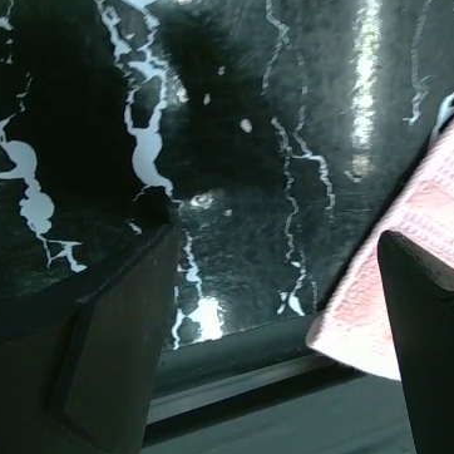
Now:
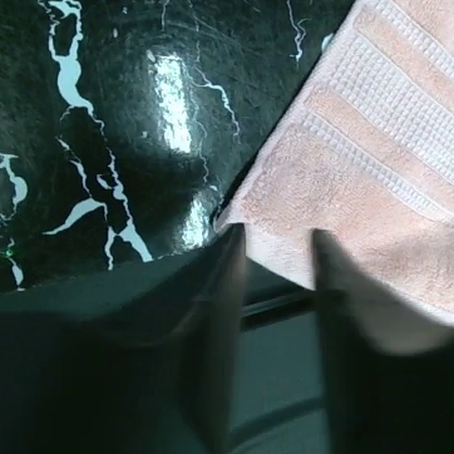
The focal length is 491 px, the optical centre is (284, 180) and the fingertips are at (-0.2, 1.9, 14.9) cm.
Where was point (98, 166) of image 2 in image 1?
[172, 248]
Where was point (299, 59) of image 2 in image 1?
[413, 122]
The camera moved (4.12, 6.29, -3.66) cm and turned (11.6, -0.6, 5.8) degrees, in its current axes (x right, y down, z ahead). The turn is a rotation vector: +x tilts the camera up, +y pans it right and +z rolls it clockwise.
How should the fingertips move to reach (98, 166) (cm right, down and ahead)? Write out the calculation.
Match in image 1: (172, 248)
Lens distortion: small
With the camera's turn undone = (172, 248) rotated by (-11.6, 0.6, -5.8) degrees = (185, 365)
Disparity in y = 365 - 166 = 199 px
Pixels from centre = 365 - 180 = 185 px
Depth = (focal length * move down - pixels from centre * move ahead) / disparity = (491 * 6.29 - 185 * (-3.66)) / 199 = (3088.39 - (-677.1)) / 199 = 3765.49 / 199 = 18.9 cm
Right of the camera = (x - centre x) * depth / focal length = (98 - 284) * 18.9 / 491 = -7.2 cm
Down from the camera = (y - centre y) * depth / focal length = (166 - 180) * 18.9 / 491 = -0.5 cm
From the fingertips = (right, down, depth) - fingertips = (-7.2, -0.5, 18.9) - (-0.2, 1.9, 14.9) = (-7.0, -2.4, 4.0) cm
Is that point where the fingertips would close? no
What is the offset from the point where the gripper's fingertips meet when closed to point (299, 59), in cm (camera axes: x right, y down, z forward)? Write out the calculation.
Match in image 1: (413, 122)
Lens distortion: small
With the camera's turn undone = (413, 122) rotated by (-11.6, 0.6, -5.8) degrees = (416, 209)
Disparity in y = 209 - 59 = 150 px
Pixels from centre = 209 - 180 = 29 px
Depth = (focal length * move down - pixels from centre * move ahead) / disparity = (491 * 6.29 - 29 * (-3.66)) / 150 = (3088.39 - (-106.14)) / 150 = 3194.53 / 150 = 21.3 cm
Right of the camera = (x - centre x) * depth / focal length = (299 - 284) * 21.3 / 491 = 0.7 cm
Down from the camera = (y - centre y) * depth / focal length = (59 - 180) * 21.3 / 491 = -5.2 cm
From the fingertips = (right, down, depth) - fingertips = (0.7, -5.2, 21.3) - (-0.2, 1.9, 14.9) = (0.9, -7.1, 6.4) cm
Is that point where the fingertips would close? no
